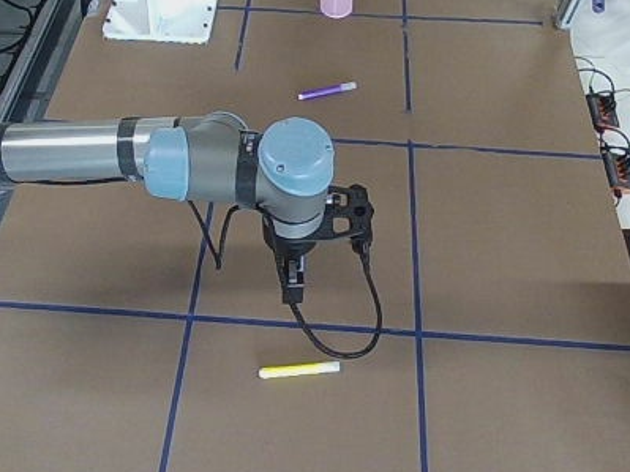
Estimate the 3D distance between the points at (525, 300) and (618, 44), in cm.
88.0
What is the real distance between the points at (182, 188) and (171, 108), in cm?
73.4
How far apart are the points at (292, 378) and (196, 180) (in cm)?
51.5
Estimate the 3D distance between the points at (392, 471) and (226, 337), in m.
0.34
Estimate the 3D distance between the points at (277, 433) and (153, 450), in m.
0.19
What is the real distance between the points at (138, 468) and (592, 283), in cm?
83.6
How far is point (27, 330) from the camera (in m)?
1.01
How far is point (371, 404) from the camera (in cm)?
94.1
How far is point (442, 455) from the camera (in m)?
0.90
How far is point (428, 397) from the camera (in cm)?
95.1
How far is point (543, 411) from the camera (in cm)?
93.5
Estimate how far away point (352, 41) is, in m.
1.42
